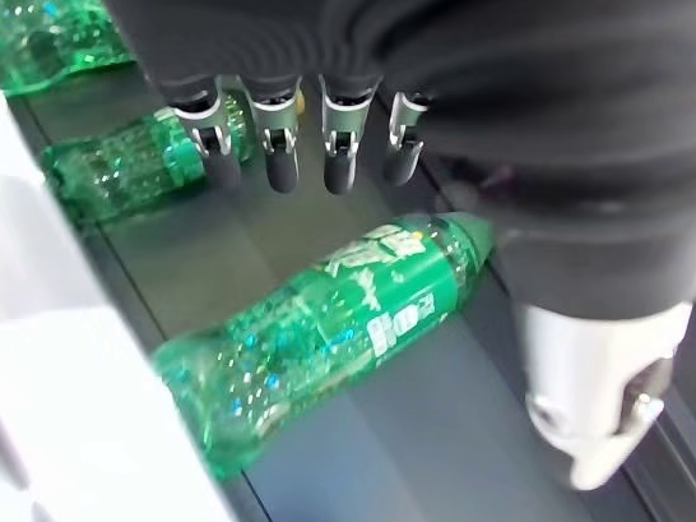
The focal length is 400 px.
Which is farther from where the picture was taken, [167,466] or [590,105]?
[167,466]

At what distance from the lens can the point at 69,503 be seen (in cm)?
7.7

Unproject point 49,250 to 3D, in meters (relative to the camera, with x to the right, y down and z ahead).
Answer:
(-0.081, -0.003, 0.105)

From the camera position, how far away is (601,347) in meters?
0.063

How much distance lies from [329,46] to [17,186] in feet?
0.326

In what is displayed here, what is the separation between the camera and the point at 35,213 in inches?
4.33

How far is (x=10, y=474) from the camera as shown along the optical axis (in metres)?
0.081

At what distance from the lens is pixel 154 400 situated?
0.107 meters

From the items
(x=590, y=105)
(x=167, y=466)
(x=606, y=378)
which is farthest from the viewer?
(x=167, y=466)

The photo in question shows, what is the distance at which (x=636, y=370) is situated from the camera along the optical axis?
64 mm

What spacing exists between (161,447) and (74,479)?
0.020 metres

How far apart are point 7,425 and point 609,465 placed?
133 mm

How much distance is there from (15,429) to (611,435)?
0.121 metres

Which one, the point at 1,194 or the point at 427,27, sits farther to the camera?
the point at 1,194

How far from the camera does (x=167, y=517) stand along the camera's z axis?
8.8 cm

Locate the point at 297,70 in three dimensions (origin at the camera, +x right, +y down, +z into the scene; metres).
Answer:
(-0.010, -0.037, 0.078)

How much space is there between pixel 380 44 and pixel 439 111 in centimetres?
1.4

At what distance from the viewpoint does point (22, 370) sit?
0.273ft

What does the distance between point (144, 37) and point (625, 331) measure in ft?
0.301

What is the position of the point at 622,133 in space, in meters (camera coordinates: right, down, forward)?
(0.030, -0.014, 0.045)

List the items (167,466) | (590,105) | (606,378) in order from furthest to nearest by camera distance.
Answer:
(167,466) > (606,378) > (590,105)

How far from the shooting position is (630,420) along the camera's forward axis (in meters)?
0.078
